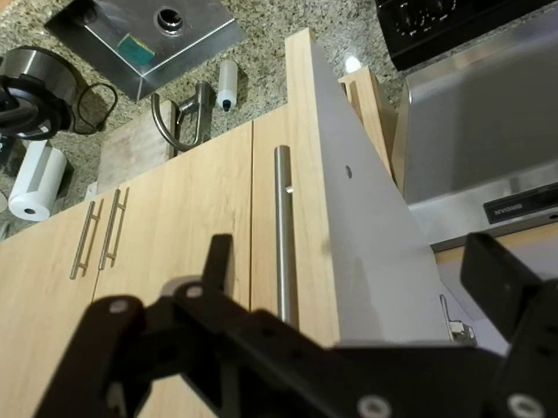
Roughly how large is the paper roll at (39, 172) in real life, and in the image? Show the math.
Physical size ≈ 29.5 cm
Endpoints: (26, 219), (48, 146)
Apparent size = √((48 - 26)² + (219 - 146)²) = 76 px
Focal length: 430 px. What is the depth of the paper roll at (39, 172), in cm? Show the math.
Distance from the camera = focal length · physical size / apparent size = 430 · 29.5 / 76 = 166.9 cm
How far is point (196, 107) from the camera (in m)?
1.464
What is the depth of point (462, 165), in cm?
52.3
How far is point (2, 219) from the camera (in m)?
1.869
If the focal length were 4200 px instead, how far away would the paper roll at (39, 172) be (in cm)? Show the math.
Distance from the camera = focal length · physical size / apparent size = 4200 · 29.5 / 76 = 1630.3 cm
